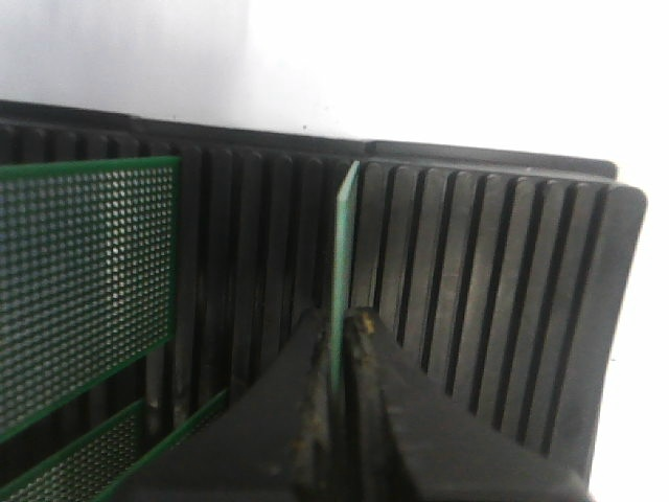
(1) Answer this for the image: the point at [625, 168] closer to the camera than the point at [314, 326]? Answer yes or no.
Solution: no
(2) the depth at the point at [528, 127] (inches)?
Solution: The depth of the point at [528, 127] is 7.5 inches.
(3) Where along the depth axis is the point at [518, 52], counting from the camera (inches)?
Solution: The point at [518, 52] lies at roughly 7.3 inches from the camera.
(4) In the actual world, the point at [625, 168] is how far from the point at [314, 326] (inches)?
Solution: The actual distance between the point at [625, 168] and the point at [314, 326] is close to 5.7 inches.
